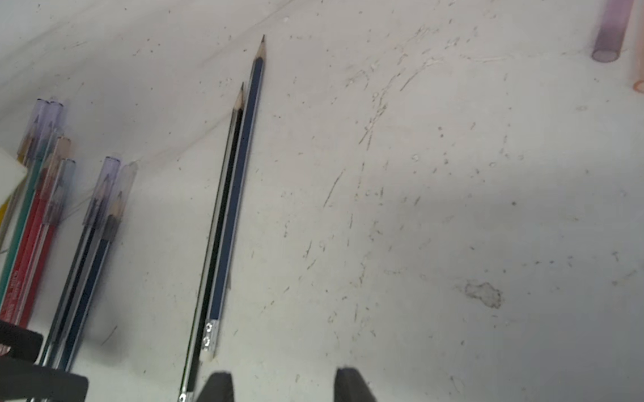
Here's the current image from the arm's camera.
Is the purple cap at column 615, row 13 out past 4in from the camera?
yes
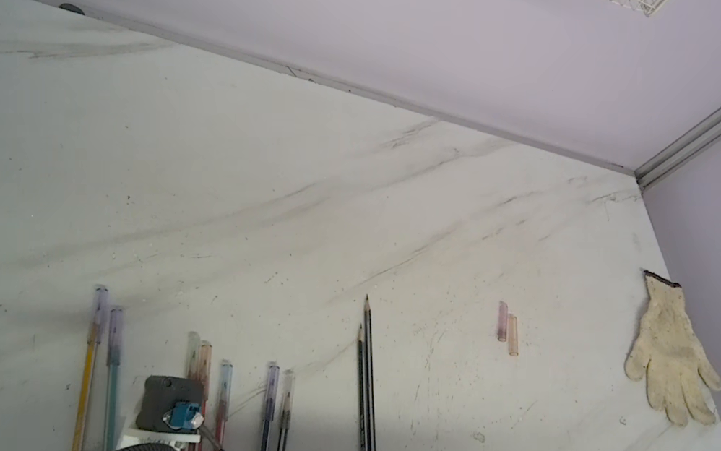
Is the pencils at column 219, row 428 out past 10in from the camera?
yes
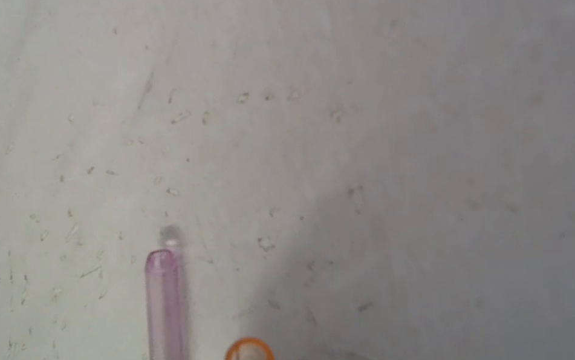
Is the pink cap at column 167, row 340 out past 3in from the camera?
yes
